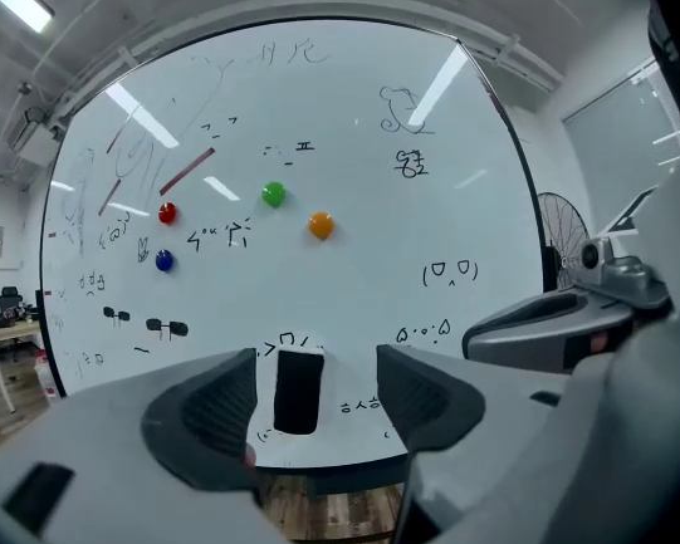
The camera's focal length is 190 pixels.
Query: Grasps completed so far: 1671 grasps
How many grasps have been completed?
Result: 1671 grasps have been completed so far.
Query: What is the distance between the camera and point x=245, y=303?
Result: 21.6 centimeters
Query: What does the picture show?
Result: A gripper's jaws are in front of a whiteboard with doodles, coloured round magnets and a black eraser-like block on it.
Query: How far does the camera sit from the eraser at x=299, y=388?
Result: 19.8 centimeters
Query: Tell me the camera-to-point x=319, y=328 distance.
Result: 22.7 centimeters
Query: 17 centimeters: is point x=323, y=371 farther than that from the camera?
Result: Yes
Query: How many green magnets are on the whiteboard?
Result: Just one
